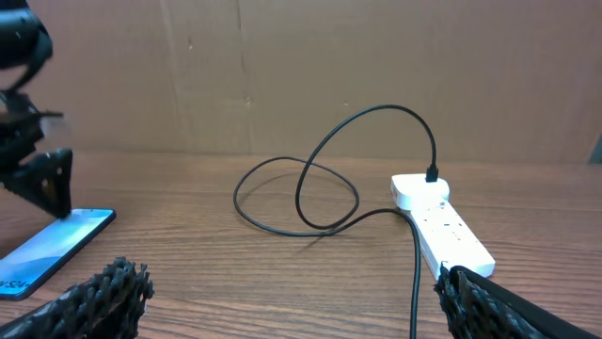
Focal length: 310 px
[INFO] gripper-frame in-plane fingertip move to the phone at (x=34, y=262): Left 311 millimeters, down 176 millimeters.
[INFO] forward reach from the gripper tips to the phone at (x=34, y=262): 203 millimeters.
